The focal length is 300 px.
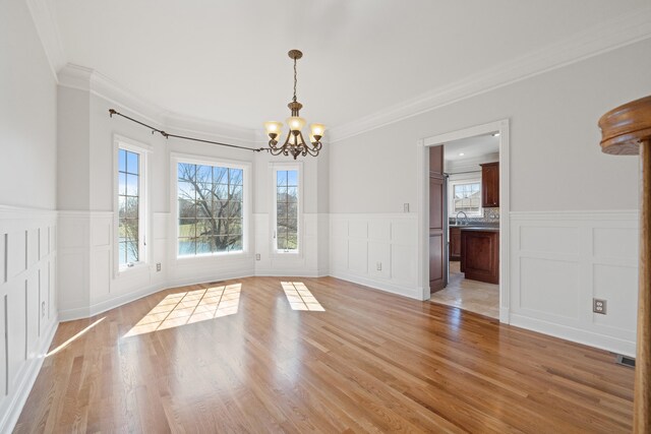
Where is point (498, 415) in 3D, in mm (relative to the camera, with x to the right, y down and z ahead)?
(1092, 1249, 1896)

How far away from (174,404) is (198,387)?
0.64ft

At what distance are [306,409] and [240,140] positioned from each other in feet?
15.8

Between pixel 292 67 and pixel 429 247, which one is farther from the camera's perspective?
pixel 429 247

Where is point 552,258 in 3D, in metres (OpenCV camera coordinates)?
(2.33, 0.43, 3.08)

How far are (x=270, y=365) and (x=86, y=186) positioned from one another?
306 centimetres

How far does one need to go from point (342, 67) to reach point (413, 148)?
161cm

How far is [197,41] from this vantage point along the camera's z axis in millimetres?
2949

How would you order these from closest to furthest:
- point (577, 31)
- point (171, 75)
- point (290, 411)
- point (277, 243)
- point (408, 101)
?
point (290, 411) < point (577, 31) < point (171, 75) < point (408, 101) < point (277, 243)

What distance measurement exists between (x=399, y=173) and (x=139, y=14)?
3.55m

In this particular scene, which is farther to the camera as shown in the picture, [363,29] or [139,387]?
[363,29]

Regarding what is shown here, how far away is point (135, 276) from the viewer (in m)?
4.30

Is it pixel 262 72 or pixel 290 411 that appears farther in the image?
pixel 262 72

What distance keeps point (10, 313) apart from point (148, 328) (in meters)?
1.48

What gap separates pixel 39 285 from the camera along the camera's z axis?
2.57 m

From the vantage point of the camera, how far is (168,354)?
2654 mm

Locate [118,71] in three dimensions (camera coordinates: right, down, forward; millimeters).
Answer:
(-2425, -1704, 3527)

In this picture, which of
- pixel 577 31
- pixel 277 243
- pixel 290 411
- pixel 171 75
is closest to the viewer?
pixel 290 411

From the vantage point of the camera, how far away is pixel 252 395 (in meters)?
2.08

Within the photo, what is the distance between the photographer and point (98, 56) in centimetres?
321

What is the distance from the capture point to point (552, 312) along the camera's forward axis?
10.1 feet

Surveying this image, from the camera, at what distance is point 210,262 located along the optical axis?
17.6 feet

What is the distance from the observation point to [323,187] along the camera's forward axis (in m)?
5.85
